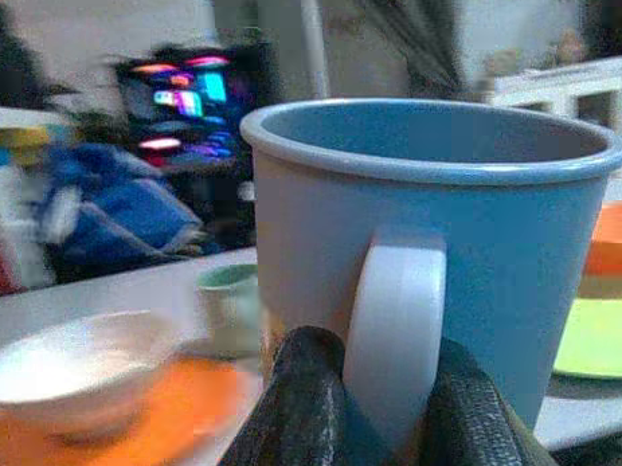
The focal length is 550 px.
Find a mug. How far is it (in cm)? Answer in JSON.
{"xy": [422, 220], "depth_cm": 9.0}
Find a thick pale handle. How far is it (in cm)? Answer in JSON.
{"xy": [398, 308], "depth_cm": 7.5}
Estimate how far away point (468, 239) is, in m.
0.092
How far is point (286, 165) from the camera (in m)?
0.100
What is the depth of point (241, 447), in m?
0.067
